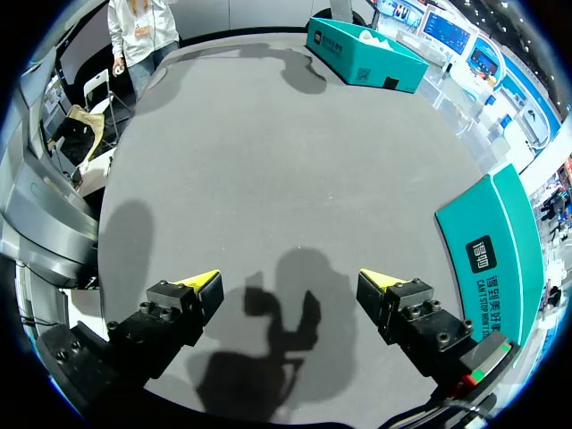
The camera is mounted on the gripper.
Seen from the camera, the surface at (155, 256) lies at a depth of 0.217 m.
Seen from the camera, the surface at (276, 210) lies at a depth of 0.261 m.
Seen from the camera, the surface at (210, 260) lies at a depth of 0.225 m.
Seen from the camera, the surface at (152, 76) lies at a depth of 0.445 m.
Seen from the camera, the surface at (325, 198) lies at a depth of 0.273 m.
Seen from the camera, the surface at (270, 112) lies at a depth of 0.348 m.
